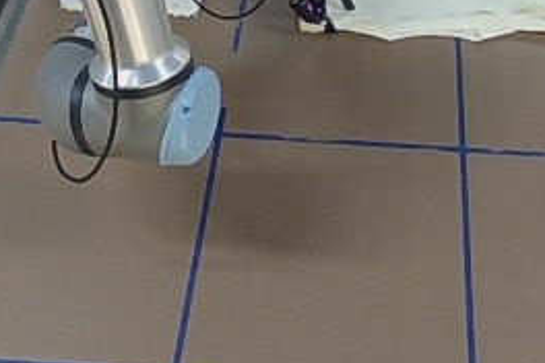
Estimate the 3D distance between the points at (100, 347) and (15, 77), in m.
0.535
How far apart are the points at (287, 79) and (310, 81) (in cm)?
3.9
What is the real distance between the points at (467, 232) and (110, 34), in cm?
61.7
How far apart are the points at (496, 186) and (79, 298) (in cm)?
64.7
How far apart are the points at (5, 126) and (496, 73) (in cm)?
83.6
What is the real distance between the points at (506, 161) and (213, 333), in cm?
53.2
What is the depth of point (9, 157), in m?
1.222
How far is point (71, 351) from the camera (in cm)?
103.7
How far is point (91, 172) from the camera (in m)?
1.211
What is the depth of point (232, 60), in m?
1.347
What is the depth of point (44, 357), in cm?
103.2
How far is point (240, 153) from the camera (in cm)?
122.9
